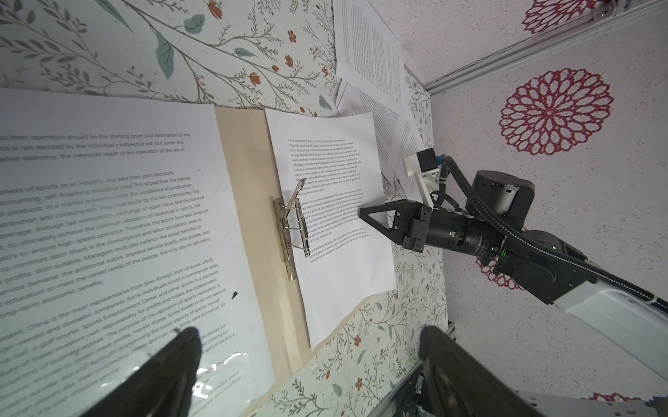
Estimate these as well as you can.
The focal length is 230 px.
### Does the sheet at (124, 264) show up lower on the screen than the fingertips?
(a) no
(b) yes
a

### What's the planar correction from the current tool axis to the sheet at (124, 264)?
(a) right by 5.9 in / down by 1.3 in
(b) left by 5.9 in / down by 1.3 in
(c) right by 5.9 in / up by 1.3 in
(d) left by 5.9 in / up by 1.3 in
b

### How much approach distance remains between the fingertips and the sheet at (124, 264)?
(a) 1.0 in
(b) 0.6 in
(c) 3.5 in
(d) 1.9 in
c

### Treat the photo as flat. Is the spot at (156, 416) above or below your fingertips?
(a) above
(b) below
b

